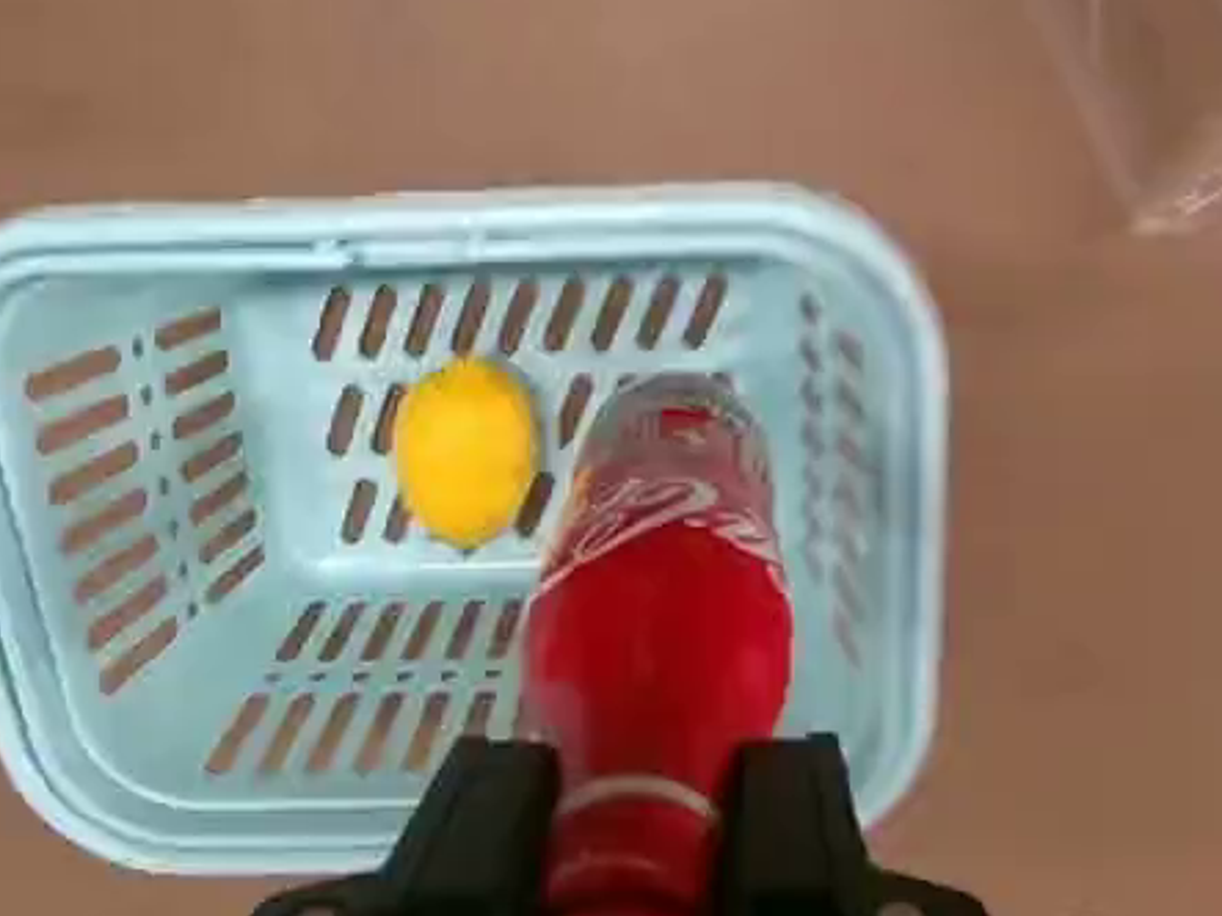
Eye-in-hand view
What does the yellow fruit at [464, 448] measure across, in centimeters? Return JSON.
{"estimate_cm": 6.2}
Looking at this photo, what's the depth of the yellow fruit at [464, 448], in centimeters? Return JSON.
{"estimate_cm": 45.9}
